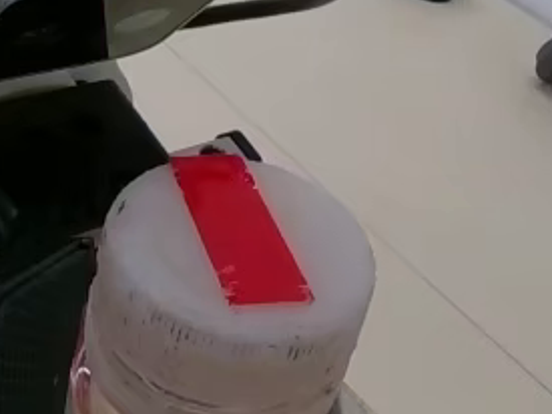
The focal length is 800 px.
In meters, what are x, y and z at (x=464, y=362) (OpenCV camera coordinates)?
(0.082, 0.068, 0.346)

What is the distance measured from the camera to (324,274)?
111mm

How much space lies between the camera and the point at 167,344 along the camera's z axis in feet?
0.344

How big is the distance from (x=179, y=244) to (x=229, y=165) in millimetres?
20

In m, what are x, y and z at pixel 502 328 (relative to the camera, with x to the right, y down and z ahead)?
(0.106, 0.057, 0.368)

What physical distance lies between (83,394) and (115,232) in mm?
27

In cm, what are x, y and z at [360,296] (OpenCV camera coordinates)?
(1.2, 1.2, 10.9)

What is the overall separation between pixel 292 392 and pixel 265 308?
0.042 ft

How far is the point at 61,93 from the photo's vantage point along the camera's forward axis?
14.7 cm

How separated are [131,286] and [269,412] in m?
0.026

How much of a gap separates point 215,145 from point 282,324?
1.85 inches

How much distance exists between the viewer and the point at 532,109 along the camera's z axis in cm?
54.7

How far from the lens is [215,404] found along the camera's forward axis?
0.353 ft

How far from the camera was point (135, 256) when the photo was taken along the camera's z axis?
0.110 meters

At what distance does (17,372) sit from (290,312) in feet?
0.128

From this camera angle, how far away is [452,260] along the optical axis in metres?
0.397

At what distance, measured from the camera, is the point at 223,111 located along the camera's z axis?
43.7 cm

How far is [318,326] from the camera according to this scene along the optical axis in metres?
0.105
